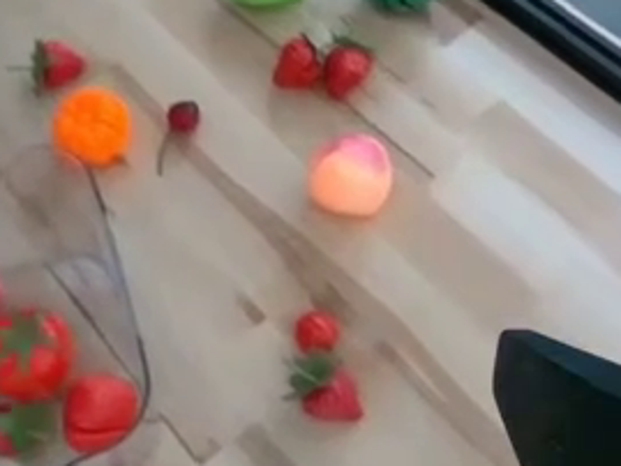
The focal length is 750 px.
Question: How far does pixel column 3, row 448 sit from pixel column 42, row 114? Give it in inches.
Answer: Approximately 9.4 inches.

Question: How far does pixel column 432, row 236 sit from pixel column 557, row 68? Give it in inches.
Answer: Approximately 6.2 inches.

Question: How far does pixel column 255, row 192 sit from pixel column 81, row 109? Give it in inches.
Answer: Approximately 5.0 inches.

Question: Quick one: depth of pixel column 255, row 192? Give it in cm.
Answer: Looks like 50.0 centimetres.

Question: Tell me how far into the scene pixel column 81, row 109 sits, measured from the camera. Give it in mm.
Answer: 484 millimetres.

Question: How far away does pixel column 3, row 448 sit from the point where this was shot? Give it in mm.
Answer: 416 millimetres from the camera.

